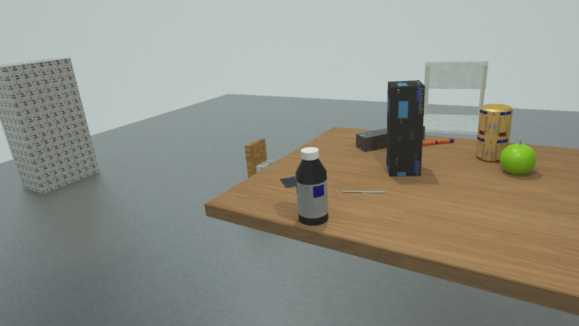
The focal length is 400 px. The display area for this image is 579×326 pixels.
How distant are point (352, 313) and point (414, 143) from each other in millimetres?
1158

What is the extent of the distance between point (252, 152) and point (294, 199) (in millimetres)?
2170

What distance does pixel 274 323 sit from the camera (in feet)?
5.700

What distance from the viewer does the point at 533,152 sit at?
80.7 cm

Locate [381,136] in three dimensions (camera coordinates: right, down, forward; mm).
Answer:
(239, -70, 1035)

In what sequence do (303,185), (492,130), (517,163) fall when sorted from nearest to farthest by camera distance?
(303,185), (517,163), (492,130)

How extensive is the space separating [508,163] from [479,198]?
5.38 inches

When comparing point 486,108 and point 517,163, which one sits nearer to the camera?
point 517,163

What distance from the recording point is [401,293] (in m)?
1.858

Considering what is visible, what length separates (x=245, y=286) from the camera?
1.985m

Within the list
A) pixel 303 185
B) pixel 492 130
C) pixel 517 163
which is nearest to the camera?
pixel 303 185

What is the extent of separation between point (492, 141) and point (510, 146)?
6.2 cm

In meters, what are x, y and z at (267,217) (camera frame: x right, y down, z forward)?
(-0.041, 0.101, 0.736)

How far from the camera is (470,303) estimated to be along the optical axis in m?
1.762

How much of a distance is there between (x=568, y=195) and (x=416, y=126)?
0.984ft

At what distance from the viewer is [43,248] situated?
2478 millimetres

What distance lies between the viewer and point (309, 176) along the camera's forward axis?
26.18 inches

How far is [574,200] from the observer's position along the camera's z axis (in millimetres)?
715

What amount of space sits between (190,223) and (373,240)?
7.147 feet

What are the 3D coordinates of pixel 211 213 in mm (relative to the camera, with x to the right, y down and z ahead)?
(-158, 102, 810)

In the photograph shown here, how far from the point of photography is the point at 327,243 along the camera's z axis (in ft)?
2.210

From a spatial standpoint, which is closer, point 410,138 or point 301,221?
point 301,221

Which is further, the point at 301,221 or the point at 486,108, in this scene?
the point at 486,108
